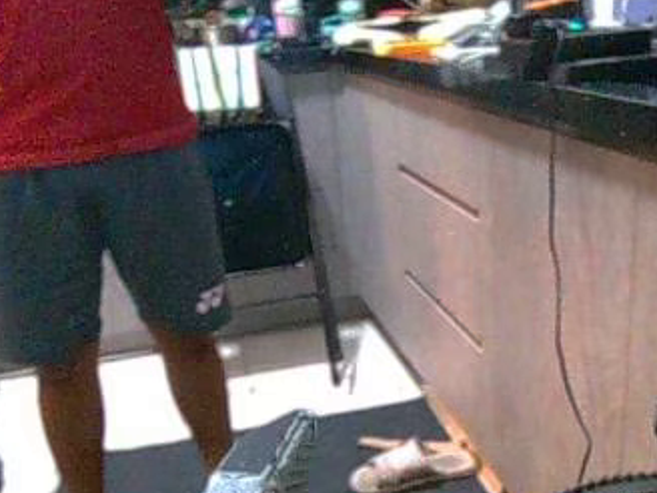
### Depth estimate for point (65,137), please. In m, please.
1.147 m

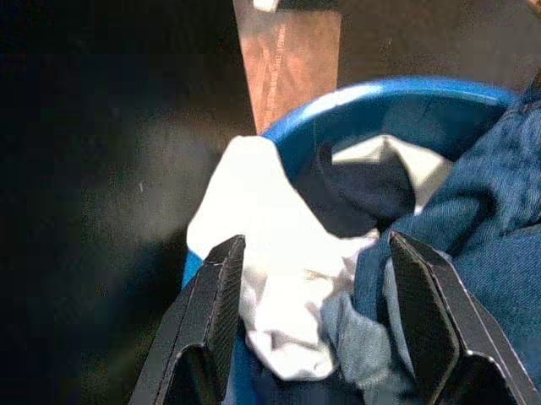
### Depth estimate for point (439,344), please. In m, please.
0.075 m

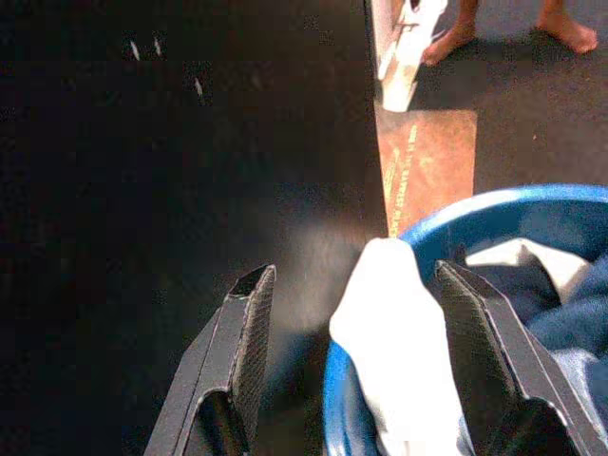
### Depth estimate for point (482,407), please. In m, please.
0.079 m

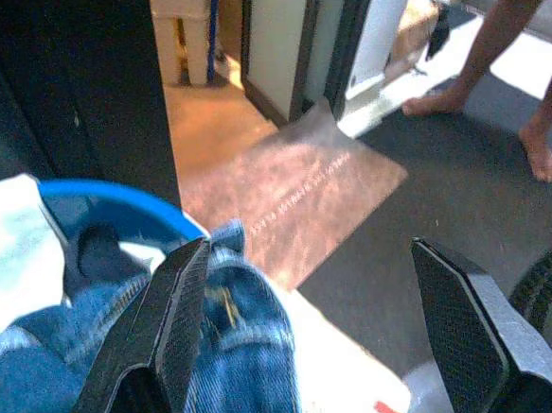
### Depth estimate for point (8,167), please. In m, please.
0.316 m

